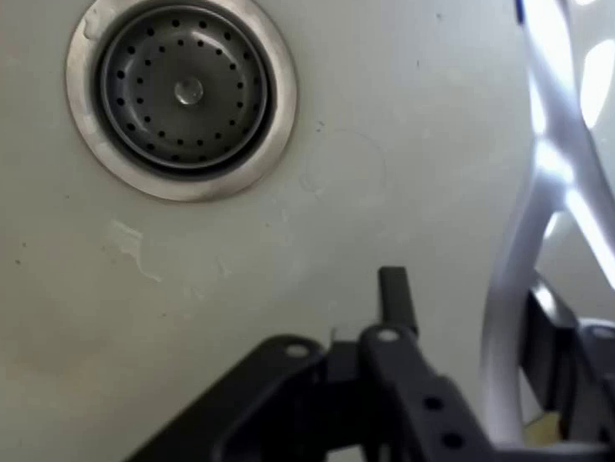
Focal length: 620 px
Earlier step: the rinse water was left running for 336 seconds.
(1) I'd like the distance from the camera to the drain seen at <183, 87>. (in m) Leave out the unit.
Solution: 0.312
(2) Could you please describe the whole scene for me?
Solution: The camera looks down into a pale sink with a round metal drain and strainer at the upper left. Black mechanical gripper parts reach in from the bottom edge. A shiny, whitish forked object runs along the right side.
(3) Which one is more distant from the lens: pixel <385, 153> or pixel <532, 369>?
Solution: pixel <385, 153>
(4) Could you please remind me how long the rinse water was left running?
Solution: The rinse water was left running for 336 seconds.
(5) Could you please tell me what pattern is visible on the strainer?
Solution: Rings of small dark holes.
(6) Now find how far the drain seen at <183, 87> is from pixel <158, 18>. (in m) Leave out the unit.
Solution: 0.034
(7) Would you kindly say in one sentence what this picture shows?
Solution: It shows a pale sink basin with a metal drain, seen from above, with black gripper parts and a glossy forked object in the foreground.
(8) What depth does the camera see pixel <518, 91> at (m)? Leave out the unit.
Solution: 0.294
